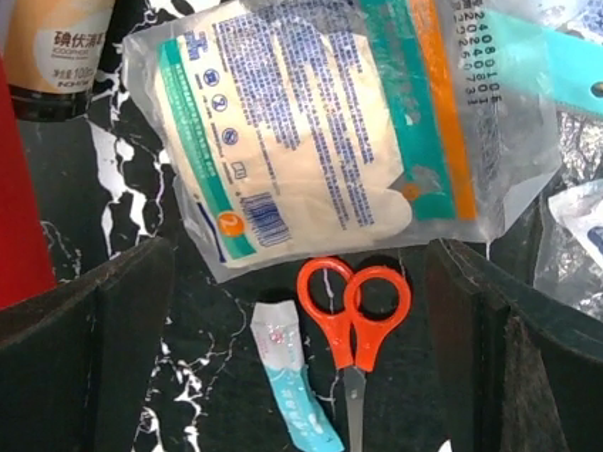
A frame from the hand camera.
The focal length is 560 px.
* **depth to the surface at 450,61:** 6.3 inches
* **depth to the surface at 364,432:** 9.2 inches
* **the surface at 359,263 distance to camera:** 8.1 inches
